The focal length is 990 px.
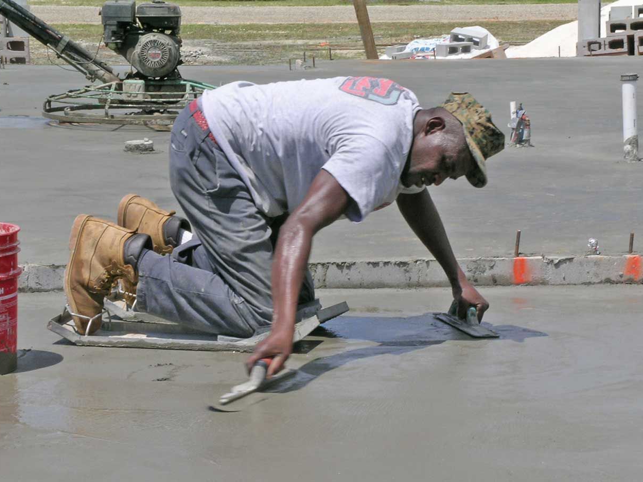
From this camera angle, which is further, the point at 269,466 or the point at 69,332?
the point at 69,332

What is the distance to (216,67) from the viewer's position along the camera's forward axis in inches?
663

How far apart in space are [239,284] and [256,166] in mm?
454

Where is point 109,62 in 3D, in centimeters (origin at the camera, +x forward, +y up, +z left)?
(2171, 390, 464)

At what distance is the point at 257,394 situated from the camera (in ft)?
10.8

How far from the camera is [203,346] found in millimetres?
3806

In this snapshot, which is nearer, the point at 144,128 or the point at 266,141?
the point at 266,141

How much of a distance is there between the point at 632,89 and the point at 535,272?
135 inches

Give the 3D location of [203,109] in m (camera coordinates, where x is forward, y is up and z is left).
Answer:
(3.77, 0.50, 0.45)

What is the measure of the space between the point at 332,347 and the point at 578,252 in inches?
65.8

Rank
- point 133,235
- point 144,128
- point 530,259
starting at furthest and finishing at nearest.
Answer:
point 144,128 > point 530,259 > point 133,235

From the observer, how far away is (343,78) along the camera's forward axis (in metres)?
3.63

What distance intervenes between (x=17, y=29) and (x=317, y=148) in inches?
776

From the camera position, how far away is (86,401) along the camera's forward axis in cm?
325

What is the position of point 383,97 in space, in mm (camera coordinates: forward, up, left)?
(3393, 490, -212)

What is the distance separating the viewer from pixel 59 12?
37.1 metres

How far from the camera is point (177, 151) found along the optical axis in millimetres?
3823

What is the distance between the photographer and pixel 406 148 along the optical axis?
3334 millimetres

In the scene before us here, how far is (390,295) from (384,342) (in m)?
0.81

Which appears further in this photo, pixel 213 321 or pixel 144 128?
pixel 144 128

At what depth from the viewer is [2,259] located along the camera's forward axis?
11.1 feet

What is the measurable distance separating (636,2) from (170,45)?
1628 cm

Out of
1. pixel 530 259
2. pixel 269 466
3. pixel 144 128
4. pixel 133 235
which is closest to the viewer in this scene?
pixel 269 466
